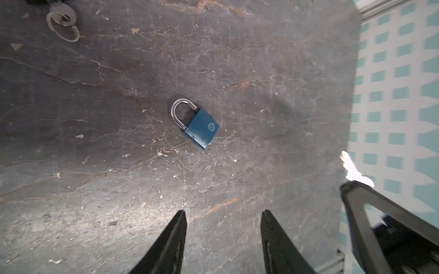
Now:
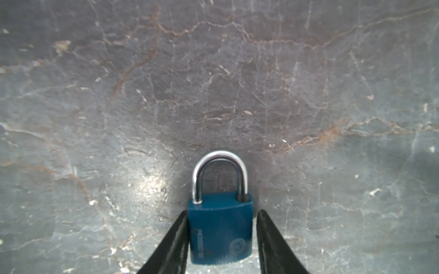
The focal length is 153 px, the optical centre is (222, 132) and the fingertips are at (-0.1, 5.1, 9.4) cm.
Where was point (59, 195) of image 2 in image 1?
[125, 105]
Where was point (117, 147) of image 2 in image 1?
[158, 81]
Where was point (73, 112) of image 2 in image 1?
[137, 61]
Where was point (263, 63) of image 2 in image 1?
[217, 52]
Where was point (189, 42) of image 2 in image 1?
[189, 39]
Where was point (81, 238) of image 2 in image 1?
[135, 133]
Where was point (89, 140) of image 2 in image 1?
[145, 76]
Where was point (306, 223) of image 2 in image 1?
[241, 124]
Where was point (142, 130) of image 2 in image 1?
[170, 74]
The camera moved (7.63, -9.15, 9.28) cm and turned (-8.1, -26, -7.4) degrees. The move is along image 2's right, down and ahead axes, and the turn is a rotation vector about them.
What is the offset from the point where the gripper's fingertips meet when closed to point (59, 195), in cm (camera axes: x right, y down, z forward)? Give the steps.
Match in image 1: (125, 105)
Lens distortion: small
Without the rotation = (125, 105) rotated by (8.1, 26, 7.4) degrees = (208, 81)
Parallax in x = 208 - 59 = 149 px
Pixels from centre = 208 - 222 = -14 px
Depth = (focal length * move right - pixels from centre * move ahead) / parallax = (153 * 7.63 - (-14) * 9.28) / 149 = (1167.39 - (-129.92)) / 149 = 1297.31 / 149 = 8.7 cm
Right of the camera: about -9.3 cm
Down from the camera: about 3.4 cm
Offset = (right, down, depth) - fingertips = (-9.3, 3.4, 8.7) - (-0.1, 5.1, 9.4) = (-9.2, -1.7, -0.7) cm
Between the fingers? no
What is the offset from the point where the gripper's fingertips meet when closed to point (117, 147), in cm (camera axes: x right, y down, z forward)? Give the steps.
Match in image 1: (158, 81)
Lens distortion: small
Without the rotation = (158, 81) rotated by (8.1, 26, 7.4) degrees = (238, 57)
Parallax in x = 238 - 117 = 121 px
Pixels from centre = 238 - 222 = 16 px
Depth = (focal length * move right - pixels from centre * move ahead) / parallax = (153 * 7.63 - 16 * 9.28) / 121 = (1167.39 - 148.48) / 121 = 1018.91 / 121 = 8.4 cm
Right of the camera = (x - centre x) * depth / focal length = (117 - 222) * 8.4 / 153 = -5.8 cm
Down from the camera = (y - centre y) * depth / focal length = (147 - 132) * 8.4 / 153 = 0.8 cm
Offset = (right, down, depth) - fingertips = (-5.8, 0.8, 8.4) - (-0.1, 5.1, 9.4) = (-5.7, -4.3, -1.0) cm
Between the fingers? no
